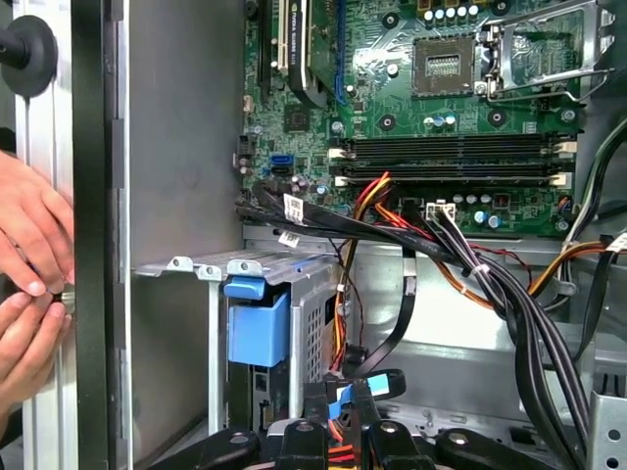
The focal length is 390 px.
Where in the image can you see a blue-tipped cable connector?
(340, 402)

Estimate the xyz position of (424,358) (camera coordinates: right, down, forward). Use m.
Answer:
(0.088, 0.094, 0.303)

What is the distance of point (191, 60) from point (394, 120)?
146 mm

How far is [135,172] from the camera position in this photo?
0.211 metres

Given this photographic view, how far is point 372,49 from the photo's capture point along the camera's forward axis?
0.286m

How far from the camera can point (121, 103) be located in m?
0.177

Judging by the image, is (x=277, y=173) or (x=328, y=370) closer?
(x=328, y=370)

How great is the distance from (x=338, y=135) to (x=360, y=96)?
1.29 inches

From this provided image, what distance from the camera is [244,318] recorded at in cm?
17.4

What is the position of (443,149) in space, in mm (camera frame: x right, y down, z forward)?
(92, -62, 270)

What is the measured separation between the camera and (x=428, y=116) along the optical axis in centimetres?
27.8

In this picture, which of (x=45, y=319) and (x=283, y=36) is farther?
(x=45, y=319)

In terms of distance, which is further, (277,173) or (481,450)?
(277,173)

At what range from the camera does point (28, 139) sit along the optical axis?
1.376 ft

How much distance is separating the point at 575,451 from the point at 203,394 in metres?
0.225

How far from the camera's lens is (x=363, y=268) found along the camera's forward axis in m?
0.313

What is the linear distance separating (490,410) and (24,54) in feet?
1.794

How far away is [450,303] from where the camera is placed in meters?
0.296
